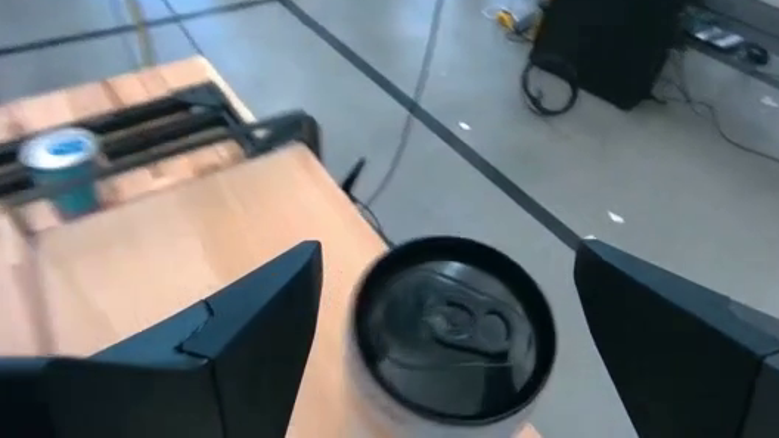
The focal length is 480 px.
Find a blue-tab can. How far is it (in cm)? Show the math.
Location: (56, 155)
Edges: (58, 130), (60, 214)
Size in pixels = sqrt((60 - 58)**2 + (214 - 130)**2) = 84 px
Actual size ~ 7.1 cm
Depth = focal length * actual size / size in pixels = 480 * 7.1 / 84 = 40.6 cm
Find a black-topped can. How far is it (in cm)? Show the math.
Location: (453, 336)
Edges: (350, 335), (555, 339)
Size in pixels = sqrt((555 - 350)**2 + (339 - 335)**2) = 205 px
Actual size ~ 5.3 cm
Depth = focal length * actual size / size in pixels = 480 * 5.3 / 205 = 12.4 cm
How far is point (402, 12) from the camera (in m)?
2.824
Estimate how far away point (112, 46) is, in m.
2.230
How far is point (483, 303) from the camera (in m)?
0.131
